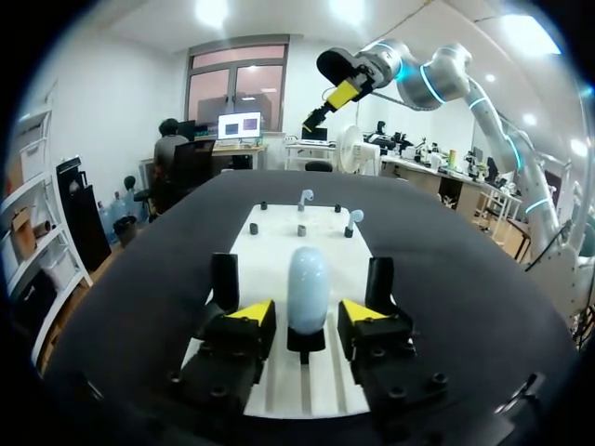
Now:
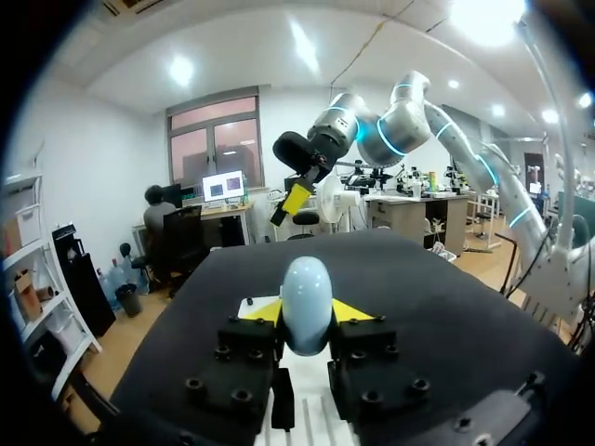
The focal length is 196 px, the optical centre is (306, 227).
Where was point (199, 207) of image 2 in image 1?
[212, 142]
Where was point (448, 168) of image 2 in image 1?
[469, 153]
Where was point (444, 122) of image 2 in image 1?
[479, 95]
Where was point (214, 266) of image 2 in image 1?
[224, 183]
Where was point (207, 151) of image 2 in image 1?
[227, 92]
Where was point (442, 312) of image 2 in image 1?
[467, 258]
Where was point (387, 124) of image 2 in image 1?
[431, 70]
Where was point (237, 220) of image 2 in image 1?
[248, 160]
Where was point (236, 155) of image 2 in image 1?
[255, 101]
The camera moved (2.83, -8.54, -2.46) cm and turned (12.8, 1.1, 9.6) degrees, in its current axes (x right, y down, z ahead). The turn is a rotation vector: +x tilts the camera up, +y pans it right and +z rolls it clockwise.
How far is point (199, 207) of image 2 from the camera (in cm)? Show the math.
Same point in image 1: (212, 142)
Lens distortion: too large to triangulate
Depth by eye: about 159.8 cm
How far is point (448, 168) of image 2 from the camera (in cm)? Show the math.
Same point in image 1: (469, 153)
Lens distortion: too large to triangulate
Depth by eye: about 152.5 cm
